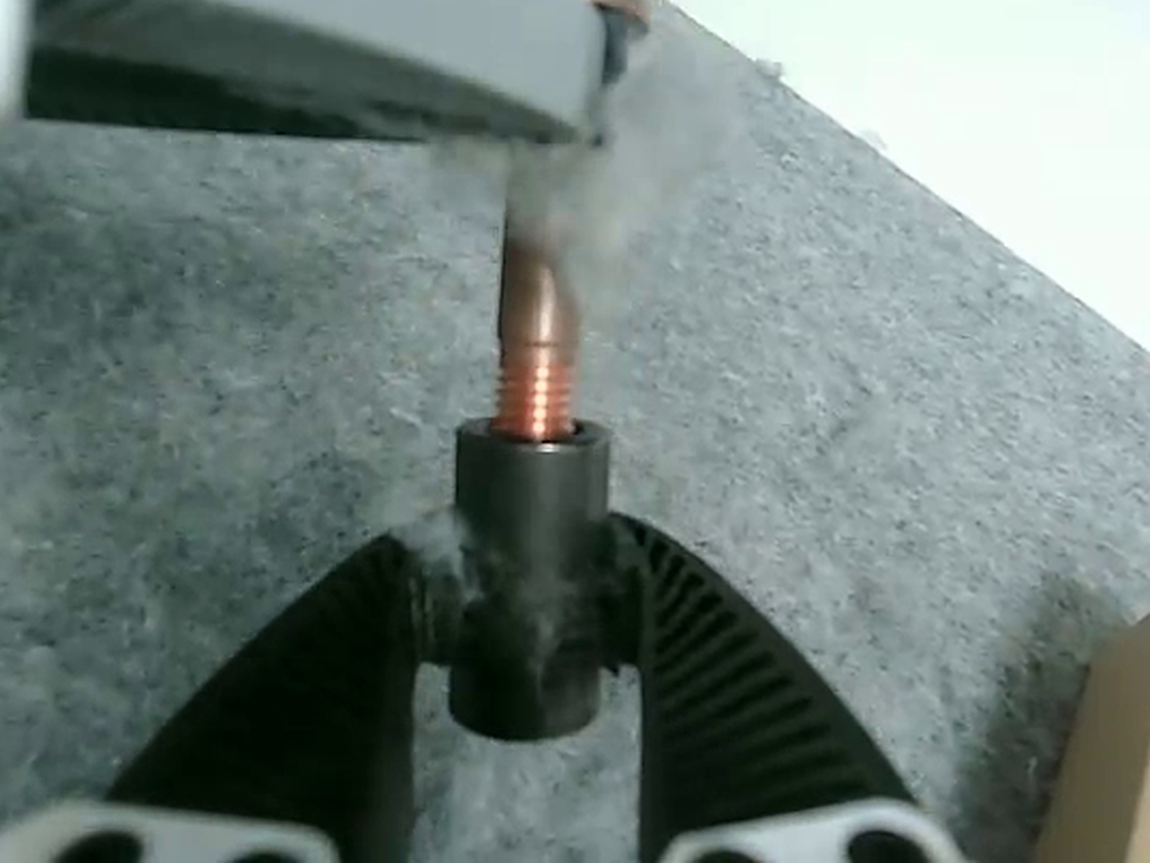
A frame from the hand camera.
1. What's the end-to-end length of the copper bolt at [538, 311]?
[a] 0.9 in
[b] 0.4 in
[a]
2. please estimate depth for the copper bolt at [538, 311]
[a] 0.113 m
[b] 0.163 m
[a]
